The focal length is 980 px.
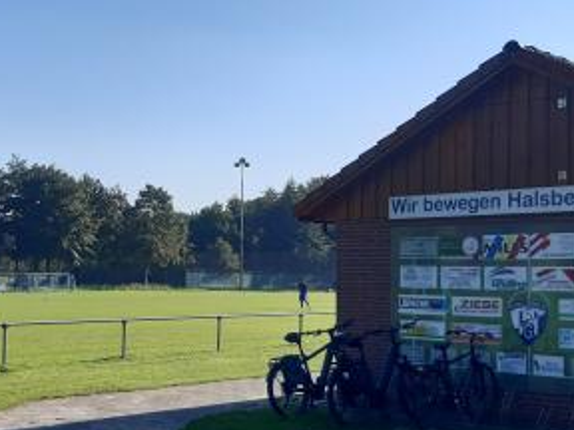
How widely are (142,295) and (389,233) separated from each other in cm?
6636

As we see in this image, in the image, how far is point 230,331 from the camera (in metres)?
31.2

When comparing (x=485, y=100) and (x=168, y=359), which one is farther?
(x=168, y=359)

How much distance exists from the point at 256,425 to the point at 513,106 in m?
4.99

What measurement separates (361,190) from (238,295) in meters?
65.5

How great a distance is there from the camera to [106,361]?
65.8 feet

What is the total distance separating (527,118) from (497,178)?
792 mm

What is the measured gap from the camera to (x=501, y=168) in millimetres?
12027

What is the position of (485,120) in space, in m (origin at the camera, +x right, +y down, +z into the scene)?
(2.45, -1.17, 12.27)

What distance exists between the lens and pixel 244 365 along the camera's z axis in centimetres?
1974

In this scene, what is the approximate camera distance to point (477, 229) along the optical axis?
12.3 m

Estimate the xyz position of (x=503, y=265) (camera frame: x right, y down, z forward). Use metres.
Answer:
(2.63, 0.62, 12.02)

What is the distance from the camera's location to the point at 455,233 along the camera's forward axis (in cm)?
1247

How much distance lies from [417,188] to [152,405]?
15.8 feet

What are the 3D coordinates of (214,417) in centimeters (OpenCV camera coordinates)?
(-95, 263, 1263)

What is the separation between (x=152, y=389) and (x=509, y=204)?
678cm

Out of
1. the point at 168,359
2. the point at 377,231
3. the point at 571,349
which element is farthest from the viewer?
the point at 168,359

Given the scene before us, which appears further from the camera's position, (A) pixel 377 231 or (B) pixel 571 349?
(A) pixel 377 231

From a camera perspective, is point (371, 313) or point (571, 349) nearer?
point (571, 349)

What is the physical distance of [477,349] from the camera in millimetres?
12226

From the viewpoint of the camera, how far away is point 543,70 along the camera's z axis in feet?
37.9

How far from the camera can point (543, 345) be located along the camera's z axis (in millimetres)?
11587

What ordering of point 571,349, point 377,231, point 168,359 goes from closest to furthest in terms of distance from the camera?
point 571,349, point 377,231, point 168,359
